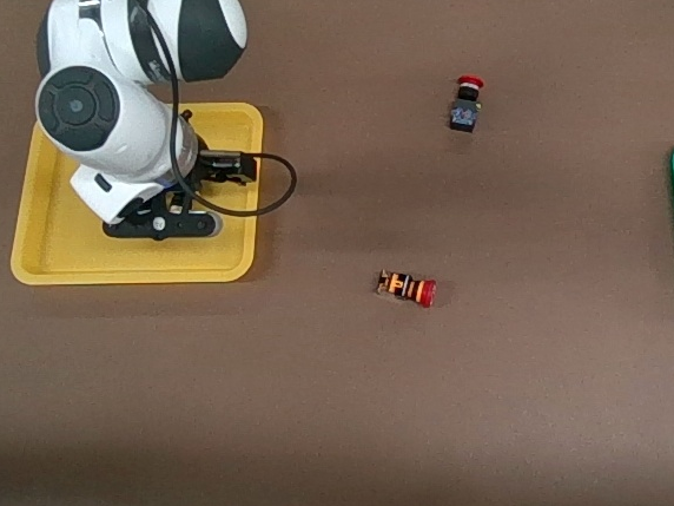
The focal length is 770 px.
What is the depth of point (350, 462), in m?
0.988
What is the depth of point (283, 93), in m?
1.158
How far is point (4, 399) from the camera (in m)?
1.013
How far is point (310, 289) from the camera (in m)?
1.062
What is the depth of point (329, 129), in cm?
114.0
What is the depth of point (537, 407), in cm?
101.2
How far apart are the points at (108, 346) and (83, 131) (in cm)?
49.7
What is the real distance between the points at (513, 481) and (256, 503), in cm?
32.6
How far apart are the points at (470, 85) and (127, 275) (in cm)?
55.0
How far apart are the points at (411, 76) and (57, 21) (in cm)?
56.4
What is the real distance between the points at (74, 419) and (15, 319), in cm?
16.4
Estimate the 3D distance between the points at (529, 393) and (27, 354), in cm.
67.6
